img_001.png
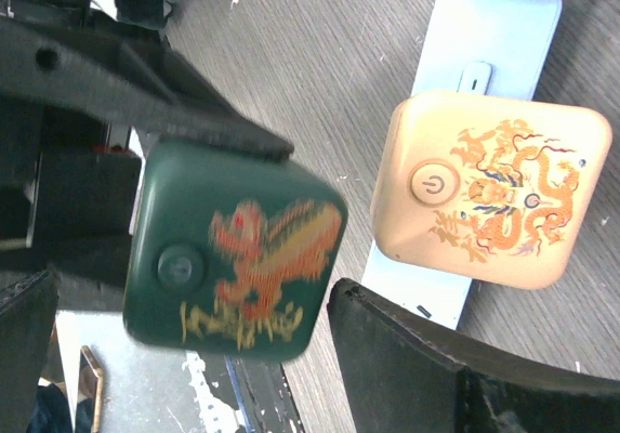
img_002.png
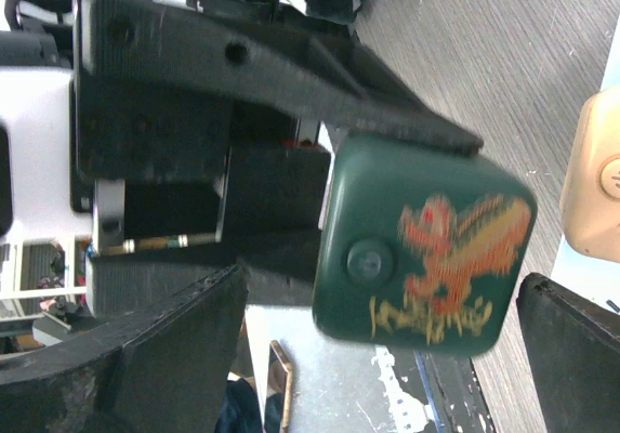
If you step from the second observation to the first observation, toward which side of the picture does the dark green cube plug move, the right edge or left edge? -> Left edge.
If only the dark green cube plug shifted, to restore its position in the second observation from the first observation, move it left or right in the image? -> Right.
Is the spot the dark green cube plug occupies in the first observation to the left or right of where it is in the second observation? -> Left.
